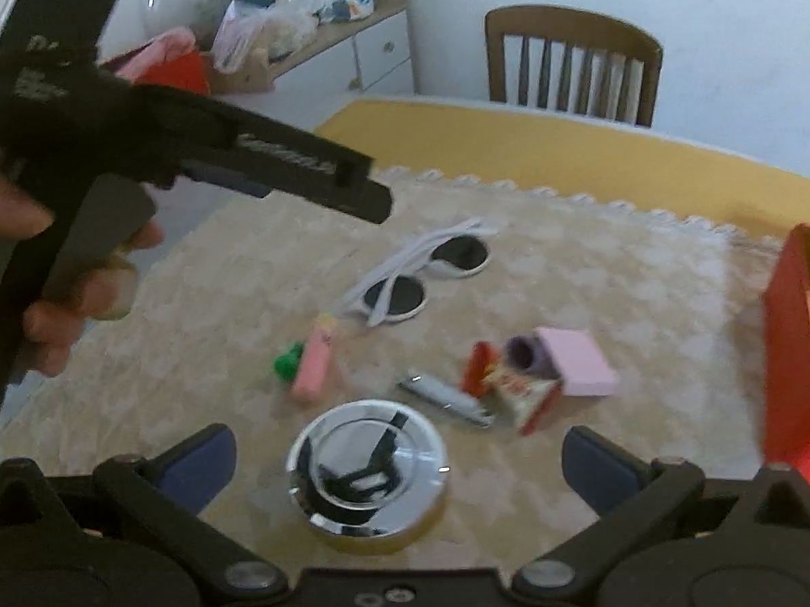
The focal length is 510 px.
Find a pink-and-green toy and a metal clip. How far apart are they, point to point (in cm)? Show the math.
Pink-and-green toy: at (308, 366), depth: about 29.1 cm
Metal clip: at (446, 396), depth: about 27.0 cm
Offset in the image plane: about 8.0 cm
Depth offset = 29.1 - 27.0 = 2.1 cm
Straight-line distance = sqrt(offset in the image plane^2 + depth offset^2) = sqrt(8.0^2 + 2.1^2) = 8.3 cm
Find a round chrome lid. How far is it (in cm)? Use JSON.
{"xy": [369, 470], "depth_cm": 22.8}
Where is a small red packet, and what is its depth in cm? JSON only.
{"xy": [521, 389], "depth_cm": 25.8}
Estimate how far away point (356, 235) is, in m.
0.41
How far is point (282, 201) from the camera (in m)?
0.46
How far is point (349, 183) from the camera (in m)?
0.17
